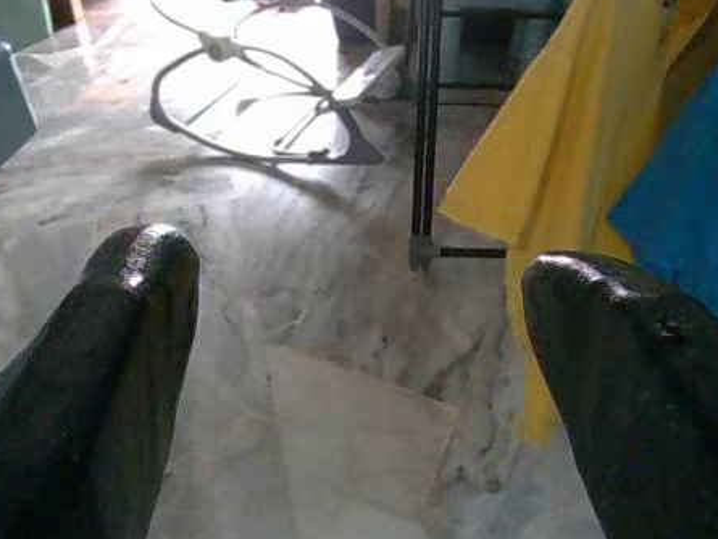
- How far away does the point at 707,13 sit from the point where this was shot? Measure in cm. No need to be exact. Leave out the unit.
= 61
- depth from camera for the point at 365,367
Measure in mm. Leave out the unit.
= 1071
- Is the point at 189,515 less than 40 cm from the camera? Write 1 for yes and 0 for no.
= 0
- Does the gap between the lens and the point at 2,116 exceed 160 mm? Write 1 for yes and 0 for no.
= 1
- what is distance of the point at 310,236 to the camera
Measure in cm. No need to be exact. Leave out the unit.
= 133
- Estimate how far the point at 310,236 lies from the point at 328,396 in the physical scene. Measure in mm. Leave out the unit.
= 408
